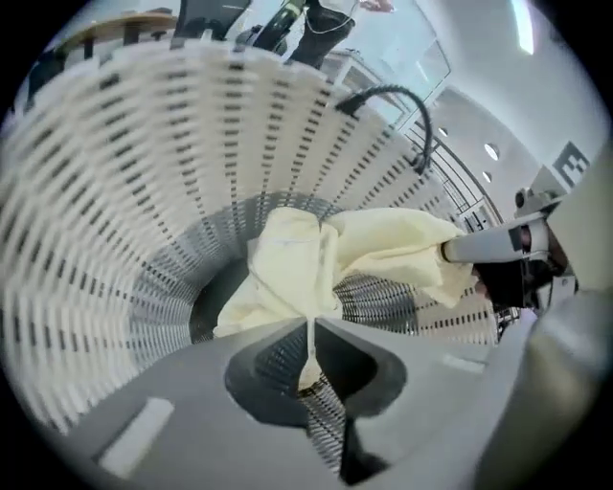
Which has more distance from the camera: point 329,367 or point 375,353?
Point 329,367
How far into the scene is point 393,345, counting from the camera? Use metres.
0.058m
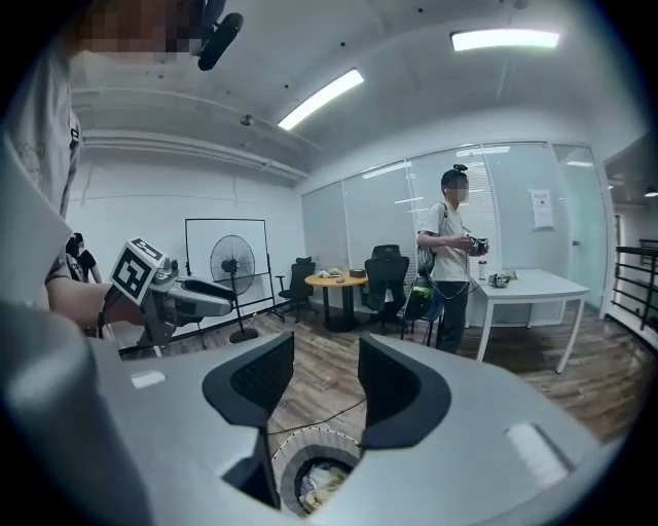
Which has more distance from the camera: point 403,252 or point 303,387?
Point 403,252
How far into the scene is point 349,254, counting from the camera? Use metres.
2.624m
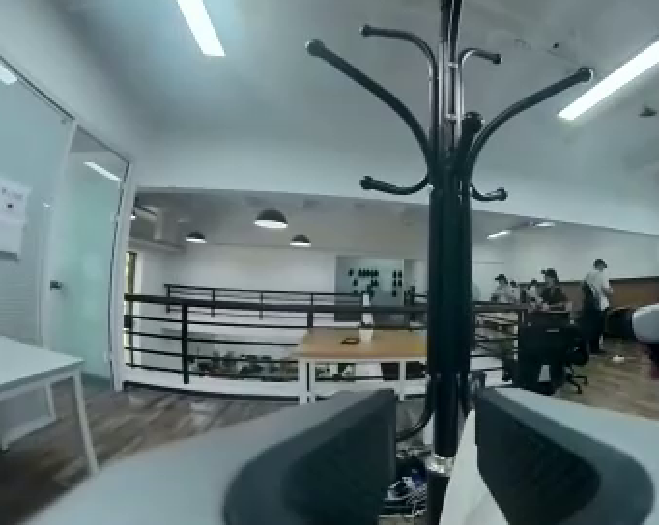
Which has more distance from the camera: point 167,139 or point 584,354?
Point 167,139
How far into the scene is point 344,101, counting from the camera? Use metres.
3.083m
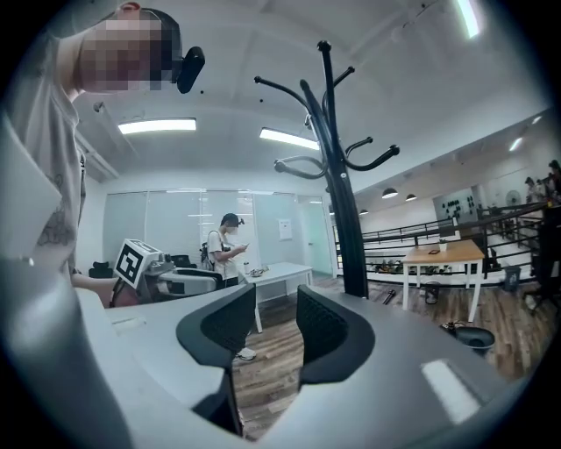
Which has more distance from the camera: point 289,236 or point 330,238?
Point 330,238
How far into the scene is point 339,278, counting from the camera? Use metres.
3.039m
